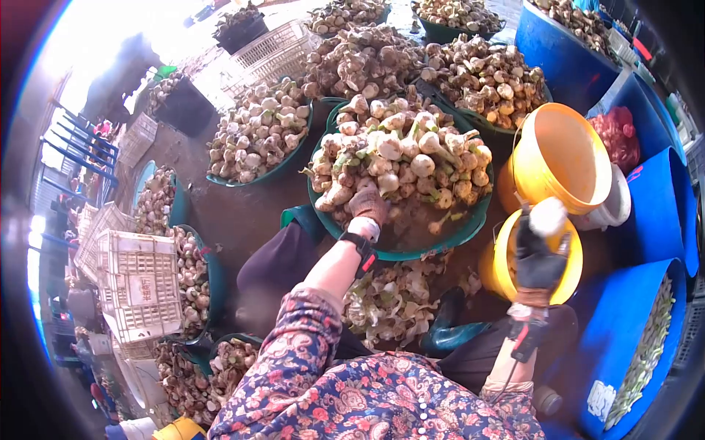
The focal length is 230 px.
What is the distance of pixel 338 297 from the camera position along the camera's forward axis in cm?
35.0

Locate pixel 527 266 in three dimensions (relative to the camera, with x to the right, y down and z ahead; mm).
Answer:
(247, 63, 287)

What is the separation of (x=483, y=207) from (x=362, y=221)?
358 mm

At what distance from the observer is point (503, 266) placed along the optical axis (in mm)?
445

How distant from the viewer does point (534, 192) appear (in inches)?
17.85

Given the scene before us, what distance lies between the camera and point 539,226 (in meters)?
0.284

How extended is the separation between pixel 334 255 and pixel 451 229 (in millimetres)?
353

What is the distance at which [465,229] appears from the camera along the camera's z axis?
570 mm

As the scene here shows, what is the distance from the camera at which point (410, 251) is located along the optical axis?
60.4cm

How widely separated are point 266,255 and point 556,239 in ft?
1.812

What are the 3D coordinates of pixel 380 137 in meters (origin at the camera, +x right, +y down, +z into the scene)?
(0.028, -0.223, 0.536)

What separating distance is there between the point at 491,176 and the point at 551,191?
20.1 cm

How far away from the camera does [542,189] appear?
0.415 meters

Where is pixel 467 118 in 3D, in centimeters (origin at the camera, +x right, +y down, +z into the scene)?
(31.5, -34.7, 61.8)

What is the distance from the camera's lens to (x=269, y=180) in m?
0.955

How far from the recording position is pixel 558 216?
262 millimetres

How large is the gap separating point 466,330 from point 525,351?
0.304 meters

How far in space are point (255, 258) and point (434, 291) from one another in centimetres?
56.4
